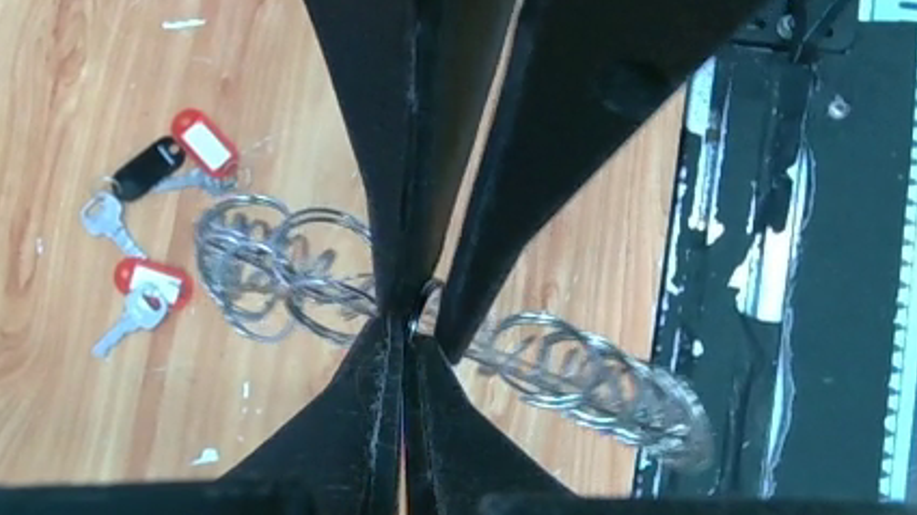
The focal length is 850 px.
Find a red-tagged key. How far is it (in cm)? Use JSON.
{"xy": [203, 141], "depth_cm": 48.7}
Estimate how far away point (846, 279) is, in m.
0.43
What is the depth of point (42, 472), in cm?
47.1
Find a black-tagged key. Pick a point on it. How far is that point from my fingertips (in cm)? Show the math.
Where the fingertips would meet: pixel (401, 340), depth ≈ 14.9 cm
Black-tagged key: pixel (160, 162), depth ≈ 48.8 cm
Ahead = object depth - fingertip depth = 48.8 - 14.9 = 33.9 cm
Right of the fingertips ≈ -14.1 cm
Down from the fingertips ≈ -6.1 cm
Total distance = √(ahead² + right² + down²) = √(33.9² + (-14.1)² + (-6.1)²) = 37.2 cm
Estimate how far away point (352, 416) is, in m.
0.10
